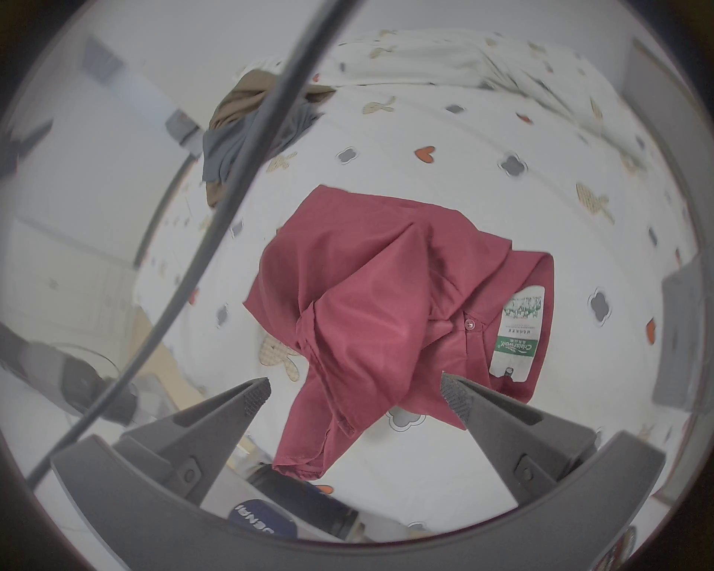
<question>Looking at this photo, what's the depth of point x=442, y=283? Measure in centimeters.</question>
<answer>15.7 cm</answer>
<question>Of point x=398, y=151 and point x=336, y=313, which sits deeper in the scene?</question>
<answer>point x=398, y=151</answer>
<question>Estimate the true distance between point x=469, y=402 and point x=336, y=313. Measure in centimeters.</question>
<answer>11.2 cm</answer>
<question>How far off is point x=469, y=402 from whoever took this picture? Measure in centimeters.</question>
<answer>6.8 cm</answer>
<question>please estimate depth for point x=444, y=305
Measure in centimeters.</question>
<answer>15.5 cm</answer>
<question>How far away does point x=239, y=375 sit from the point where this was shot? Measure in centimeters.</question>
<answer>27.0 cm</answer>
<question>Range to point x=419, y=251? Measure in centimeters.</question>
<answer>14.6 cm</answer>
